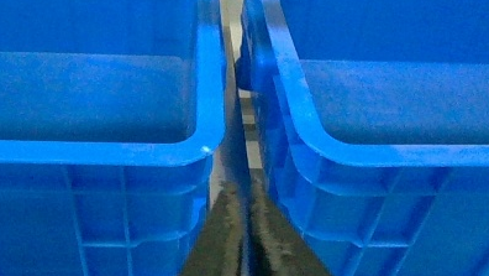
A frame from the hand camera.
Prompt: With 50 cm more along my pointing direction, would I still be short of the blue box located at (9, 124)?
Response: no

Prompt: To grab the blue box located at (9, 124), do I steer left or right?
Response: left

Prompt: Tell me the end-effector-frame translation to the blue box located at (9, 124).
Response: 20.5 cm left / 21.2 cm down / 33.8 cm forward

